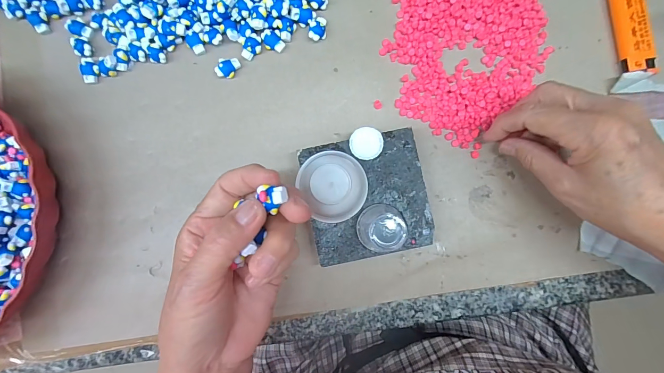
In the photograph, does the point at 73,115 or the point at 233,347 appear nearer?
the point at 233,347

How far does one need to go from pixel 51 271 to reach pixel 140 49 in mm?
213

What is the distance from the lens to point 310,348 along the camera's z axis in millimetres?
332

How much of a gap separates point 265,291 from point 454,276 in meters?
0.163

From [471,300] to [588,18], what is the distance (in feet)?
0.893

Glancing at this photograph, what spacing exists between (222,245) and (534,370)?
0.220 metres

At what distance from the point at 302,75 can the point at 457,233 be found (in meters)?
0.195

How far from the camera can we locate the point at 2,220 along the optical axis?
0.815 ft

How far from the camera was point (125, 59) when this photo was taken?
0.907 feet

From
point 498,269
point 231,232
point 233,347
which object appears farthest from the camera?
point 498,269

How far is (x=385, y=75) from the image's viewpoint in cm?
27.6

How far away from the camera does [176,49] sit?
28.3cm

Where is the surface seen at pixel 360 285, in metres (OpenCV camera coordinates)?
(0.025, 0.085, 0.267)

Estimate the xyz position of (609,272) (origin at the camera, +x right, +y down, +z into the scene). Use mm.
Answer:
(242, 75, 270)

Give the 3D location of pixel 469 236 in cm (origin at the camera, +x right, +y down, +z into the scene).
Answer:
(11.8, 4.3, 26.6)

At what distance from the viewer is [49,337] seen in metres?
0.272

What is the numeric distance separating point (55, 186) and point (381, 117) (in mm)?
287

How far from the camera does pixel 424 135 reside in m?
0.273

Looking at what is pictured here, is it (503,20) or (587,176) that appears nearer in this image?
(587,176)

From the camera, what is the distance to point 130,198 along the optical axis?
0.276m

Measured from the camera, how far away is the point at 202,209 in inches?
7.55

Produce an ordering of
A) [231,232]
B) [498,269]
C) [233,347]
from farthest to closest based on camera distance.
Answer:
[498,269]
[233,347]
[231,232]

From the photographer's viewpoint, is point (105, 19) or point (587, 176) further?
point (105, 19)
